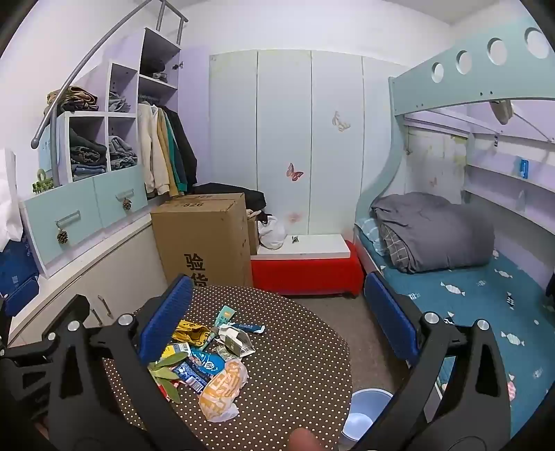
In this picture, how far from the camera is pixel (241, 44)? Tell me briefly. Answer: About 1.26 m.
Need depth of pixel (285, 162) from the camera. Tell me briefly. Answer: About 1.54 m.
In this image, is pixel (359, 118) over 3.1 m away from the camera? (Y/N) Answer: N.
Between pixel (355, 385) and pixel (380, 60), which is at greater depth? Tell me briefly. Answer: I'd go with pixel (380, 60).
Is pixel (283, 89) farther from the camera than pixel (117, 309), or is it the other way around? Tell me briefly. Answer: It would be pixel (283, 89).
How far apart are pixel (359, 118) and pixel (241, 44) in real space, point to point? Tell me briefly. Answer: My estimate is 1.08 m.
